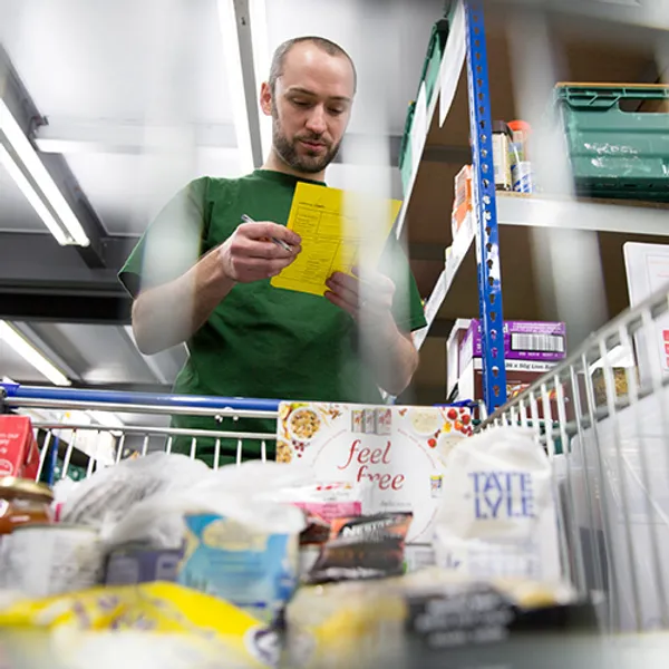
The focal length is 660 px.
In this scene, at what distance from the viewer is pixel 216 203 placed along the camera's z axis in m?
1.41

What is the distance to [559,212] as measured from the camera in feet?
4.86

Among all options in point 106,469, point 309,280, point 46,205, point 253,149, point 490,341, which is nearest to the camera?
point 106,469

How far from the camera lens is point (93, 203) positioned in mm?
4461

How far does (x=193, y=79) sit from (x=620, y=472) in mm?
3004

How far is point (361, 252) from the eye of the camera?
3.47 ft

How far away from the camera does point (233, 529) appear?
505mm

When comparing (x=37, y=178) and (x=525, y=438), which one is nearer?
(x=525, y=438)

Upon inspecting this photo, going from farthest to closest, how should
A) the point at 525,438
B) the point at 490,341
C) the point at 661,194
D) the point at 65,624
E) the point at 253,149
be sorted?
the point at 253,149 > the point at 661,194 > the point at 490,341 > the point at 525,438 > the point at 65,624

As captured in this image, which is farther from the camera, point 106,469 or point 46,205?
point 46,205

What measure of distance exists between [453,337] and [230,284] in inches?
39.4

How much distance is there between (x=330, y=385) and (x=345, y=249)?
314 millimetres

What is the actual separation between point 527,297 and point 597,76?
0.69m

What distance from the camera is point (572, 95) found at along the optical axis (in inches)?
61.8

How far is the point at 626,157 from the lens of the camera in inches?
60.6

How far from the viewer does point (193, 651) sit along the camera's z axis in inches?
15.1

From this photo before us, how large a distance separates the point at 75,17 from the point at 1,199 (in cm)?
191

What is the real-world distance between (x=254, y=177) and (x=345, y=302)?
0.51 meters

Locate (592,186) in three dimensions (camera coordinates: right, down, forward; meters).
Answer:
(0.60, -0.34, 1.54)

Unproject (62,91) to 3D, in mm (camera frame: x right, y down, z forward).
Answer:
(-1415, -1264, 3441)

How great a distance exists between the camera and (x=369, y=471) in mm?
927

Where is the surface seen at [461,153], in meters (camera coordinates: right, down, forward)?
(0.40, -0.58, 2.11)
